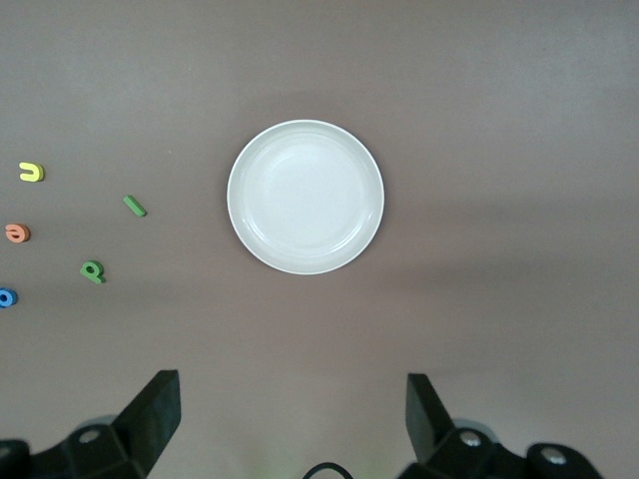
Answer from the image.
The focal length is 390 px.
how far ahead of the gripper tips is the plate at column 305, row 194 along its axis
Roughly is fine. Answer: 36 cm
